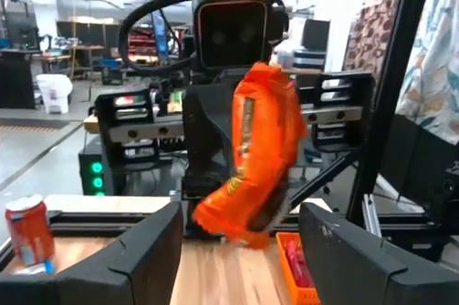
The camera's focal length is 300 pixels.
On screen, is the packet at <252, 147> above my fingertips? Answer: Yes.
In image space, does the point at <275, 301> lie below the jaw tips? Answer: Yes.
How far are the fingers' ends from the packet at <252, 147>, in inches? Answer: Looks like 1.2 in.
